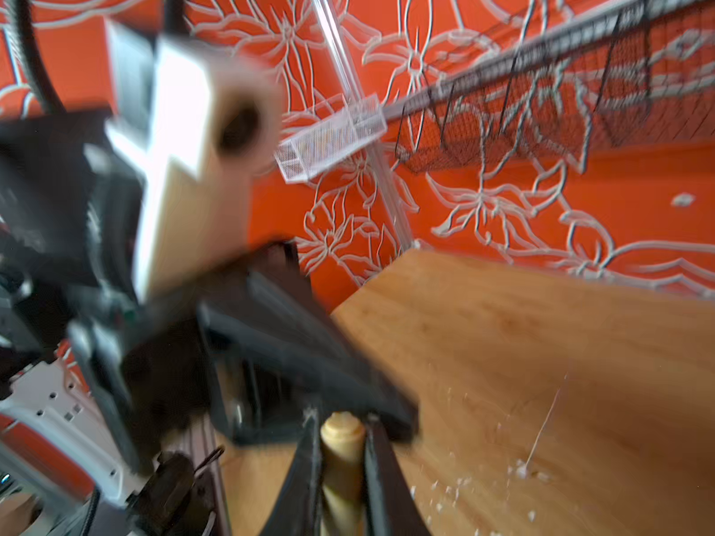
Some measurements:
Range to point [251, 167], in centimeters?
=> 10.5
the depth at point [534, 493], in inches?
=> 14.0
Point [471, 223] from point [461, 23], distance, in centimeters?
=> 39.5
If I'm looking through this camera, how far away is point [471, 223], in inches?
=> 30.3
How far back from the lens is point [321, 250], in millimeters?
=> 863
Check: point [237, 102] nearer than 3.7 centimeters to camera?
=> No
